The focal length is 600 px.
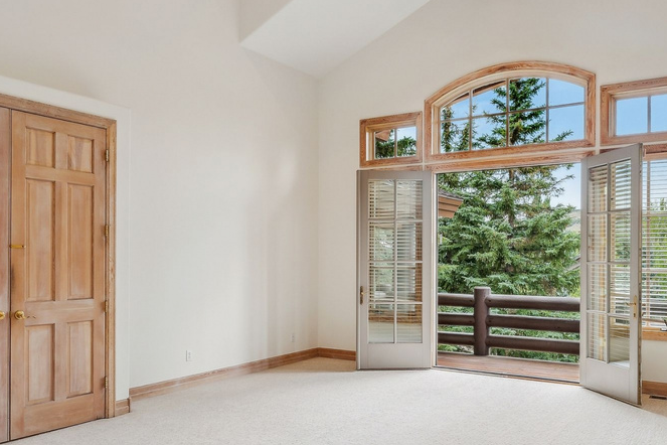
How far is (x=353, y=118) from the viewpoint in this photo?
24.0 feet

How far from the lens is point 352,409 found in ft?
15.6

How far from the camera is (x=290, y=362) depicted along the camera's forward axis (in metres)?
6.88

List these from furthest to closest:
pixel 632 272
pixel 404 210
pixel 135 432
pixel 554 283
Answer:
1. pixel 554 283
2. pixel 404 210
3. pixel 632 272
4. pixel 135 432

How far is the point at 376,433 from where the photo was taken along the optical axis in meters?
4.08

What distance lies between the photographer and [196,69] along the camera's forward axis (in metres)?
5.94

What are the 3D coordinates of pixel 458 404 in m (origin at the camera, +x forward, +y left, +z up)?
(4.91, -1.06, -1.54)

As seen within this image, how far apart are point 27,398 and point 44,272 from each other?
868 millimetres

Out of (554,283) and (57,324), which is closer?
(57,324)

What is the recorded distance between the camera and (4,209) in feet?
13.2

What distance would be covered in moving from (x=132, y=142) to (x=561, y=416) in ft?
13.8

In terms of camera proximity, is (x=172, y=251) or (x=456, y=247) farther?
(x=456, y=247)

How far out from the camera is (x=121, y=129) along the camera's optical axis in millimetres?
4838

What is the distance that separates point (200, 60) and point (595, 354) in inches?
185

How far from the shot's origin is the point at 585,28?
5.88 meters

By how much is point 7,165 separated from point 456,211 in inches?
333

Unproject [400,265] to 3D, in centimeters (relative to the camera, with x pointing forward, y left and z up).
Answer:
(657, -75, -48)

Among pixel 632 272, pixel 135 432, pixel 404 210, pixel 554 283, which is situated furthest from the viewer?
pixel 554 283

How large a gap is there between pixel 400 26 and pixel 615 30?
2.35m

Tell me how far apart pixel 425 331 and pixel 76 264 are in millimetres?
3635

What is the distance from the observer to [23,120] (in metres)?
4.18

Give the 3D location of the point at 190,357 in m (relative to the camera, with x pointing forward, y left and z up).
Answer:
(5.69, 1.37, -1.30)

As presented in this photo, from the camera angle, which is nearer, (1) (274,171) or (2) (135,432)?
(2) (135,432)
